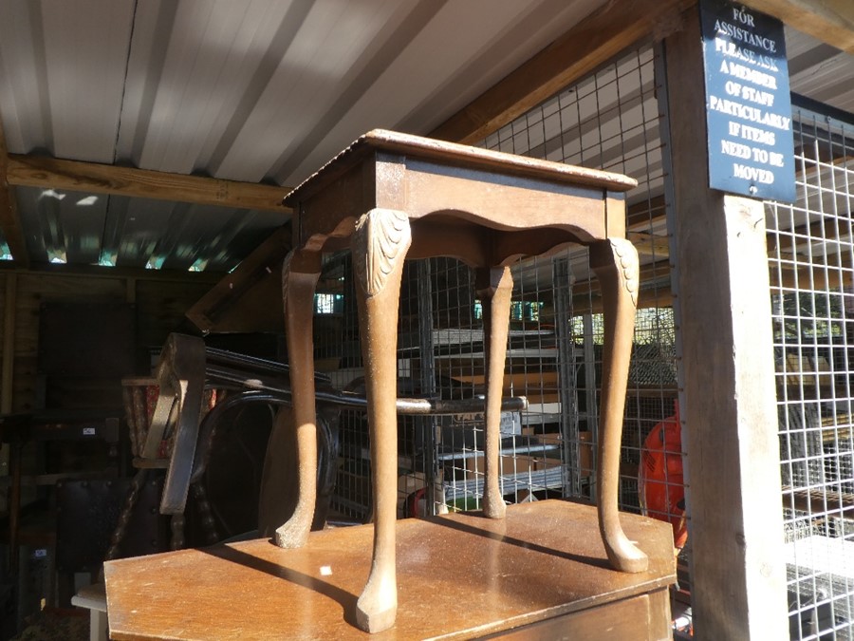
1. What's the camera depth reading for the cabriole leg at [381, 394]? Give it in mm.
778
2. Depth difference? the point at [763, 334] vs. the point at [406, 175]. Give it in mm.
428
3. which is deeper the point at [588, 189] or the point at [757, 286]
point at [757, 286]
